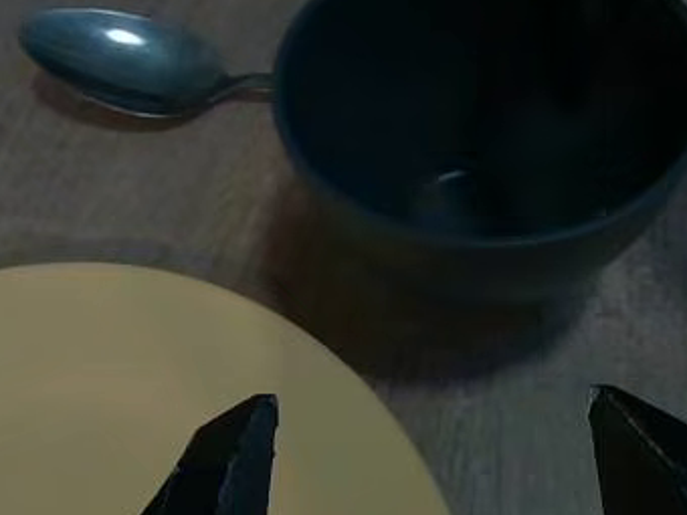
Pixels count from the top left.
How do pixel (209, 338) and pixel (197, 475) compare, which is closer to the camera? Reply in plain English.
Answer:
Weighing pixel (209, 338) against pixel (197, 475) for camera distance, the nearer is pixel (197, 475).
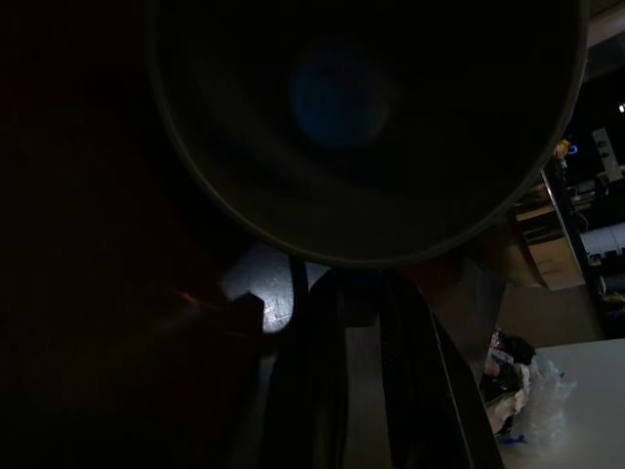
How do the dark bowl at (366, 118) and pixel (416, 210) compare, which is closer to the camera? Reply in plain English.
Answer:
Weighing the dark bowl at (366, 118) against pixel (416, 210) for camera distance, the nearer is pixel (416, 210).
